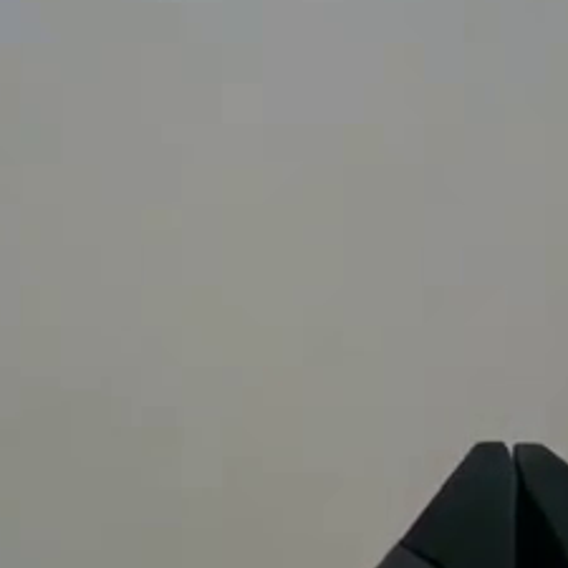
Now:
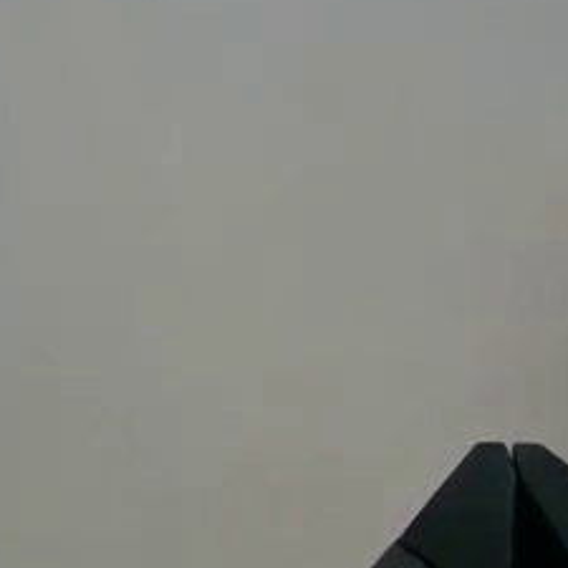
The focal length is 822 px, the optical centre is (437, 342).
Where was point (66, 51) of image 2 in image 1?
[199, 162]
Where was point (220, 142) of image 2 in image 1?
[335, 244]
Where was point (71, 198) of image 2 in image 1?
[202, 297]
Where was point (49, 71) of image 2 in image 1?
[183, 181]
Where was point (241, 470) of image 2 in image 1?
[354, 557]
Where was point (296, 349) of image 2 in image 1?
[405, 441]
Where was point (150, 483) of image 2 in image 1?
out of view
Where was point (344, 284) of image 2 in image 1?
[449, 378]
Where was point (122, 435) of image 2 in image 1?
[245, 521]
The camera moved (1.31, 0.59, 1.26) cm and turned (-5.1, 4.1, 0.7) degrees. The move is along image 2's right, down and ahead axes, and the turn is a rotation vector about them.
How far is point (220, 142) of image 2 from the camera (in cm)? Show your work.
In image 1: (335, 244)
Lens distortion: small
Corrected for the turn = (335, 244) rotated by (5.1, -4.1, -0.7) degrees = (271, 169)
Disparity in x = 271 - 220 = 51 px
Pixels from centre = 271 - 437 = -166 px
Depth = (focal length * move right - pixels from centre * move ahead) / disparity = (822 * 1.31 - (-166) * 1.26) / 51 = (1076.82 - (-209.16)) / 51 = 1285.98 / 51 = 25.2 cm
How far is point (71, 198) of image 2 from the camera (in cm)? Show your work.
In image 1: (202, 297)
Lens distortion: small
Corrected for the turn = (202, 297) rotated by (5.1, -4.1, -0.7) degrees = (133, 224)
Disparity in x = 133 - 71 = 62 px
Pixels from centre = 133 - 437 = -304 px
Depth = (focal length * move right - pixels from centre * move ahead) / disparity = (822 * 1.31 - (-304) * 1.26) / 62 = (1076.82 - (-383.04)) / 62 = 1459.86 / 62 = 23.5 cm
